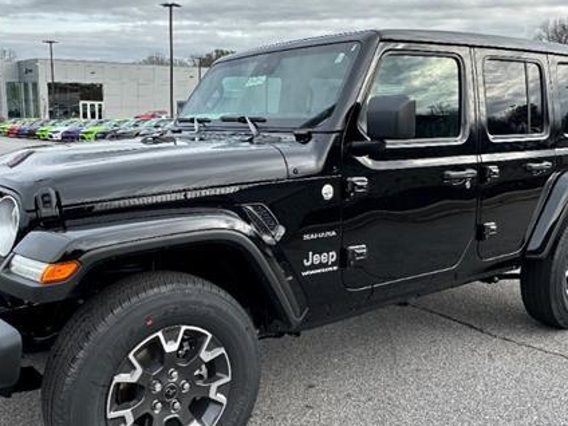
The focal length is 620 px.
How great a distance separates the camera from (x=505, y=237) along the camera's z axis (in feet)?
12.9

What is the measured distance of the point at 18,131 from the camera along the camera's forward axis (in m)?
37.2

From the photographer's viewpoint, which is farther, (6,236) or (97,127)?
(97,127)

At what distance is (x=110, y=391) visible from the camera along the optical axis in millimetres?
2365

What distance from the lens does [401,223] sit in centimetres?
329

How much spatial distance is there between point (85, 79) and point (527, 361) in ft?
206

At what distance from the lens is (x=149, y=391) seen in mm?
2482

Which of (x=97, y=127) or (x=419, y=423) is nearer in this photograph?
(x=419, y=423)

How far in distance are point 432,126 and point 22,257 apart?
224 cm

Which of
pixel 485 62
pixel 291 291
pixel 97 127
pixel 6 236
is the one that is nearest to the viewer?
pixel 6 236

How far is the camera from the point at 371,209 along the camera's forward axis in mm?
3143

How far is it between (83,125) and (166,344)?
3549 cm

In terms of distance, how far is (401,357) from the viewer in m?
3.99

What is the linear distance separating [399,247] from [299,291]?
0.69 m

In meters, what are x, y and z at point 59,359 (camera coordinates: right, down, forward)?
(-0.85, 0.56, 2.30)

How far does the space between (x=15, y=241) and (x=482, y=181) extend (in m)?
2.58

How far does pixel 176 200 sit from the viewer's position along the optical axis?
2525 millimetres

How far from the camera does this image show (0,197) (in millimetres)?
2530

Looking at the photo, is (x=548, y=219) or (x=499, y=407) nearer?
(x=499, y=407)

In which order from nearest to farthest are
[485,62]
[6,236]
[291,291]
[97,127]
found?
[6,236]
[291,291]
[485,62]
[97,127]

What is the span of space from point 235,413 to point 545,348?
2.38 m

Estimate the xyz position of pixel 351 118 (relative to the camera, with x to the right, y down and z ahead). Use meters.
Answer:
(0.33, -0.46, 3.02)

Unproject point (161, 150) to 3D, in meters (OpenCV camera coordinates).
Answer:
(-0.57, -0.29, 2.82)
